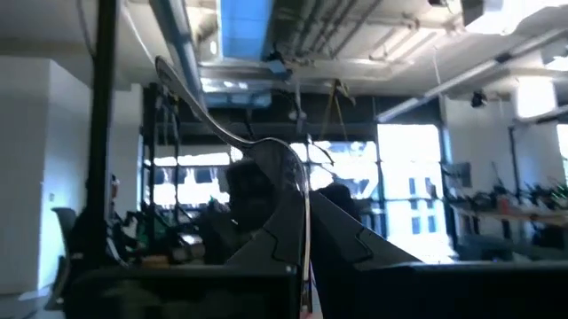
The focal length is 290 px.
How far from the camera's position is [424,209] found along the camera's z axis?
4.549 metres

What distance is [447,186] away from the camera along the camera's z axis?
3.909 metres

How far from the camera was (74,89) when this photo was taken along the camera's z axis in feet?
12.048

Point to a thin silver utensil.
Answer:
(220, 130)

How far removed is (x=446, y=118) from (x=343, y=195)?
202.27 inches

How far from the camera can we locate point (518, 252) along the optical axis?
2.894 meters

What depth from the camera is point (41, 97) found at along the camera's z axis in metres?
3.325

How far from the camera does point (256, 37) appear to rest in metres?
2.536

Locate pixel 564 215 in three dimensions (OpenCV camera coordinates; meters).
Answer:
(2.571, 0.533, 2.610)

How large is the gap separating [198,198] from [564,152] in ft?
15.399

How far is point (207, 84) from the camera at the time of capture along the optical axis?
3678 millimetres

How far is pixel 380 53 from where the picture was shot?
3.699m

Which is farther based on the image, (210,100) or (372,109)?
(372,109)

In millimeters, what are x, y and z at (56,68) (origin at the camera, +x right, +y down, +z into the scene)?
(-2711, -1064, 3427)

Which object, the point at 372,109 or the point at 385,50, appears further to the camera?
the point at 372,109

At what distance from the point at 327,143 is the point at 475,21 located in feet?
8.407

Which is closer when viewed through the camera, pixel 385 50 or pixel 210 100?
pixel 385 50

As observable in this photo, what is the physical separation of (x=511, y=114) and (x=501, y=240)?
2325mm
